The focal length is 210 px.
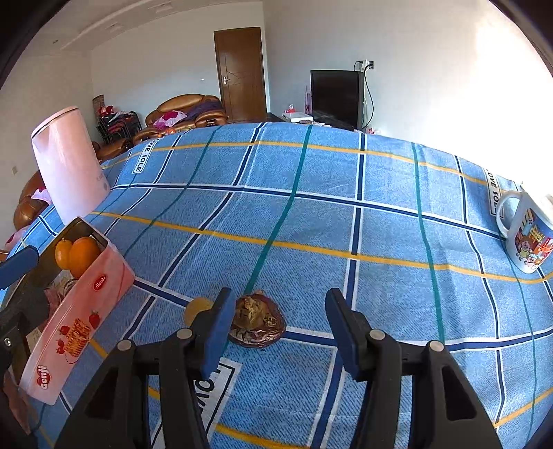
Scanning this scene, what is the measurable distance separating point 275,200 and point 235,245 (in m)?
0.08

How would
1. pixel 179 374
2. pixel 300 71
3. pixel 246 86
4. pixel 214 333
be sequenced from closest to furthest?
1. pixel 179 374
2. pixel 214 333
3. pixel 300 71
4. pixel 246 86

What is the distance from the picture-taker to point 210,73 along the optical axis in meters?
2.90

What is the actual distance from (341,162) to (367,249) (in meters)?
0.13

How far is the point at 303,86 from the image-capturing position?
2.11m

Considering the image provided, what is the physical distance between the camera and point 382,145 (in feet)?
0.81

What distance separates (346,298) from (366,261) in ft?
0.14

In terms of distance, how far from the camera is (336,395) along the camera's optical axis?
0.324 feet

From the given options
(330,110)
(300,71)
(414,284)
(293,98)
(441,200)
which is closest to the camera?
(414,284)

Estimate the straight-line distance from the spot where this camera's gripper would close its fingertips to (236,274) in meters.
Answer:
0.06

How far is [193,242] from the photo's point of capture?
0.20 metres

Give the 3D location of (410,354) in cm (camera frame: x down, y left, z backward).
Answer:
(4.5, -5.1, -6.1)

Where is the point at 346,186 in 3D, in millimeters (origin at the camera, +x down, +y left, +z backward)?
(-61, -81, -240)

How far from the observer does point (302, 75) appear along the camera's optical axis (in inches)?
80.34

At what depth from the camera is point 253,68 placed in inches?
122.72

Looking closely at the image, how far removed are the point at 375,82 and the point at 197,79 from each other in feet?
11.06

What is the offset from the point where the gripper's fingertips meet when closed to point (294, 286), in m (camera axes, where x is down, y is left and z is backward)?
(0.002, -0.011, -0.034)

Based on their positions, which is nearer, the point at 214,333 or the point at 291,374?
the point at 214,333

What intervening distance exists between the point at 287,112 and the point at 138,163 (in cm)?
211.4

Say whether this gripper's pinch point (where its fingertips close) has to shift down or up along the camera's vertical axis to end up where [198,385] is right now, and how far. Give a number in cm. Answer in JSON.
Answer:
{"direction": "down", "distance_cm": 6.0}

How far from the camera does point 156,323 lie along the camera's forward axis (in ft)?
0.46

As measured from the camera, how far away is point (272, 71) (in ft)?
9.83

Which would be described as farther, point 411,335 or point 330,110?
point 330,110

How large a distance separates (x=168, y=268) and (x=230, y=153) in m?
0.19

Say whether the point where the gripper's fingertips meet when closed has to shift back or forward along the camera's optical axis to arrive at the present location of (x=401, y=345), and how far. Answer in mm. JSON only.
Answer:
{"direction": "back", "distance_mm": 63}

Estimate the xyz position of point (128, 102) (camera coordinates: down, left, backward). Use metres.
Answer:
(-2.544, 2.823, -2.595)
